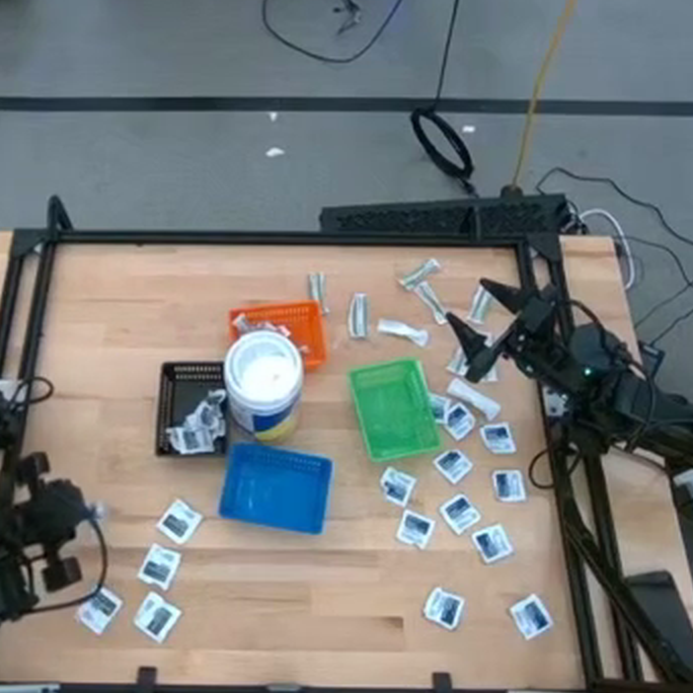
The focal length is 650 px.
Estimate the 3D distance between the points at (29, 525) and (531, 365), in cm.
69.9
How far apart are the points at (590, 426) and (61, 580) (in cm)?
74.7
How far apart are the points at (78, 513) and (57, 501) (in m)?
0.031
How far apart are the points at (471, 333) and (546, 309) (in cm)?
10.8
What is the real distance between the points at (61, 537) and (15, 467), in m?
0.117
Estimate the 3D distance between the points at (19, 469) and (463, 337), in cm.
64.7
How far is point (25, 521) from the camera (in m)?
0.802
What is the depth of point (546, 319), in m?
0.854
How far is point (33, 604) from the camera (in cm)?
74.8
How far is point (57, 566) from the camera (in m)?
0.830
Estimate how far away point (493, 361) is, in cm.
88.6
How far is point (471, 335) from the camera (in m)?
0.918
